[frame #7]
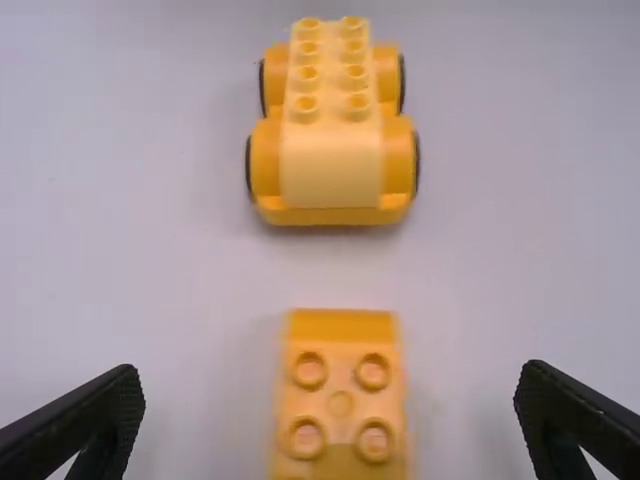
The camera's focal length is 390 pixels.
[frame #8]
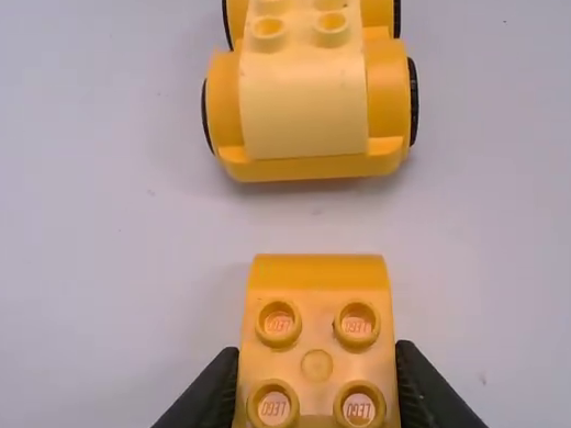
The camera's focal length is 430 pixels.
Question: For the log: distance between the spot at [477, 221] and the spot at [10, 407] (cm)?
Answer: 13.3 centimeters

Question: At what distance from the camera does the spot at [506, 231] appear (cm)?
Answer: 11.7 centimeters

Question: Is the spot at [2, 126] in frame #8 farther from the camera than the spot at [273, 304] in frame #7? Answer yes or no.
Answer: Yes

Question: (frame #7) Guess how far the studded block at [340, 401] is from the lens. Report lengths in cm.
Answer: 9.4 centimeters

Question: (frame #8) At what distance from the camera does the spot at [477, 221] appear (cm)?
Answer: 12.0 centimeters

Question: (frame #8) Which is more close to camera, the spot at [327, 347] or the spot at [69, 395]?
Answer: The spot at [327, 347]

